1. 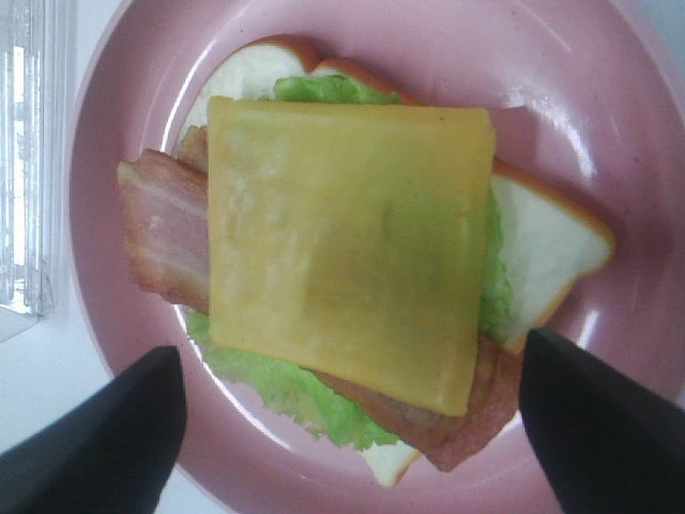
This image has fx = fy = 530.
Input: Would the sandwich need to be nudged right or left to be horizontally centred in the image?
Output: left
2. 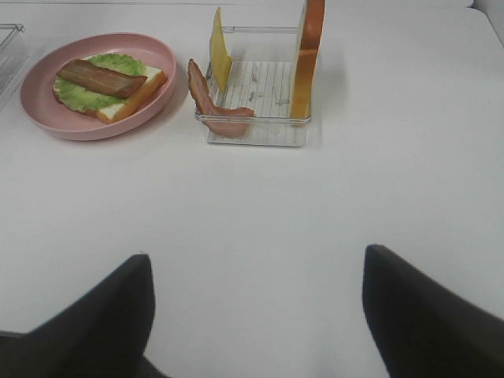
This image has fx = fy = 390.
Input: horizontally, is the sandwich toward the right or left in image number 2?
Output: left
